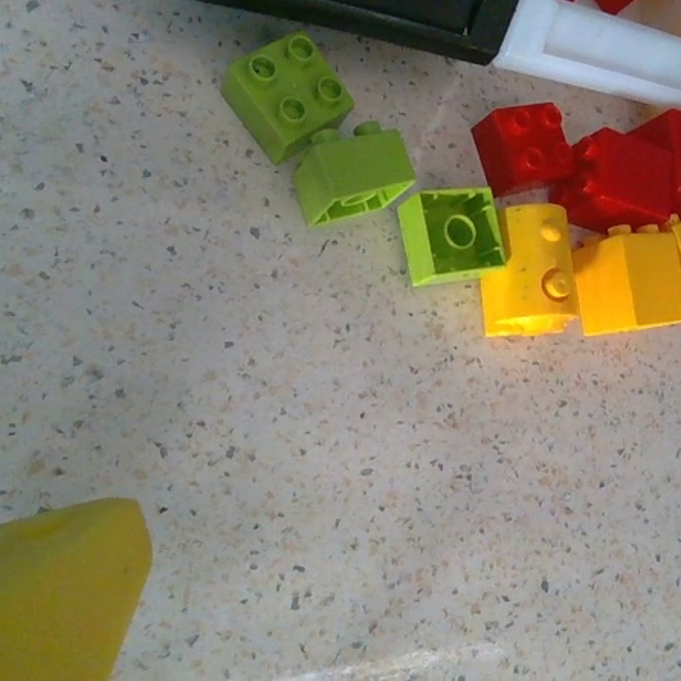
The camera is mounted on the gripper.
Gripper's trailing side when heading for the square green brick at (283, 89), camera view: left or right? Right
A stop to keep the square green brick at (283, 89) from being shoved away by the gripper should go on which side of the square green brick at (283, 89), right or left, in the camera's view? Left
